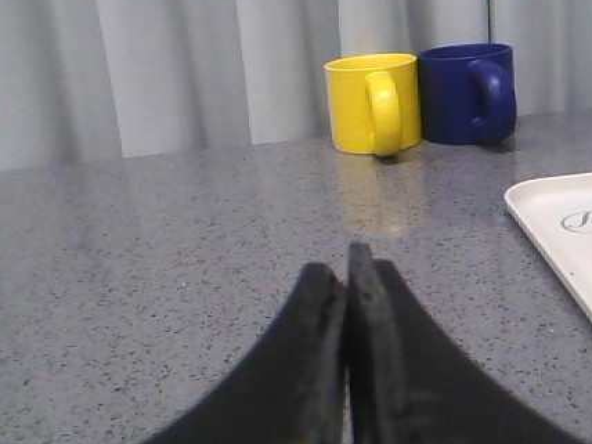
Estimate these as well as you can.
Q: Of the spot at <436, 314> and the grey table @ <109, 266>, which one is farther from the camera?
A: The grey table @ <109, 266>
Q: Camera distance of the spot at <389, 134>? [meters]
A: Roughly 0.570m
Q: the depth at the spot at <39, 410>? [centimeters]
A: Roughly 31.6cm
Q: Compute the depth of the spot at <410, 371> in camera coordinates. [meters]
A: Roughly 0.081m
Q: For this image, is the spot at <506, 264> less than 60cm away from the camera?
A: Yep
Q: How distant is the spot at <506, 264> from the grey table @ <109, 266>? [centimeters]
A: Roughly 25.1cm
